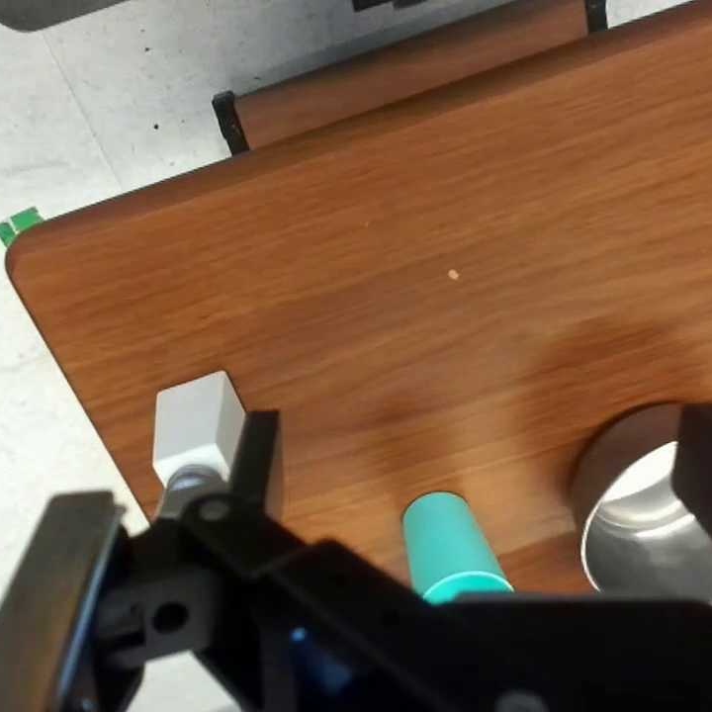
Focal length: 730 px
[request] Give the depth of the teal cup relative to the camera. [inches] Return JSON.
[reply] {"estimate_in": 13.9}
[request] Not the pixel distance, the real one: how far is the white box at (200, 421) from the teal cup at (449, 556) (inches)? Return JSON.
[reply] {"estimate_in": 5.4}
